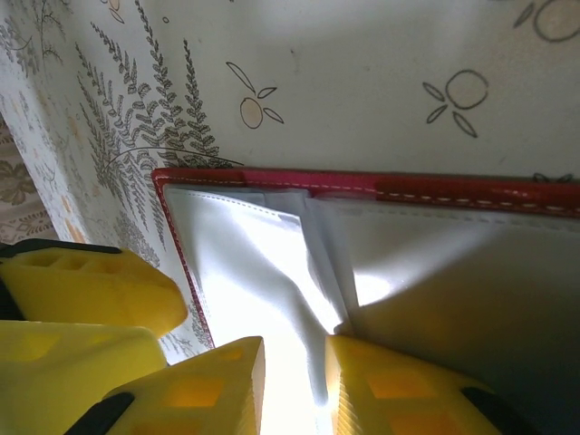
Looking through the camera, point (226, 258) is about 12.1 cm away.
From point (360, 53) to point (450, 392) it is 6.1 cm.
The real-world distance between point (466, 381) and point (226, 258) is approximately 8.0 cm.
